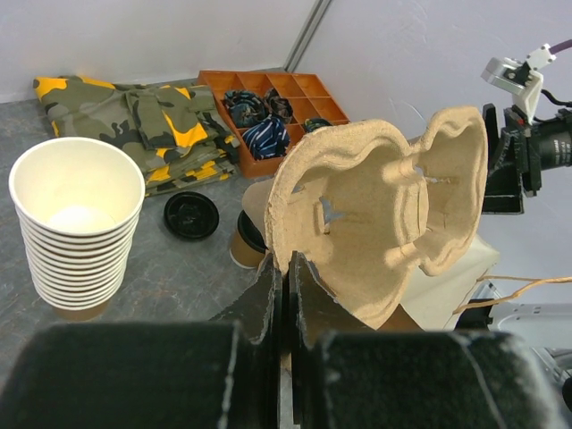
nearer of pixel (361, 304) and the loose black lid at pixel (190, 214) = pixel (361, 304)
viewer distance to the takeout coffee at pixel (243, 243) (cm) = 53.6
pixel (135, 279) distance from viewpoint (cm) = 50.2
pixel (172, 120) z-depth (cm) = 64.4
camera depth of pixel (307, 44) (cm) = 95.8
pixel (198, 97) range from camera (cm) = 69.3
Euclidean distance the takeout coffee at pixel (243, 243) to the loose black lid at pixel (190, 214) (cm) = 11.9
far object pixel (48, 22) vs pixel (517, 243) = pixel (517, 243)
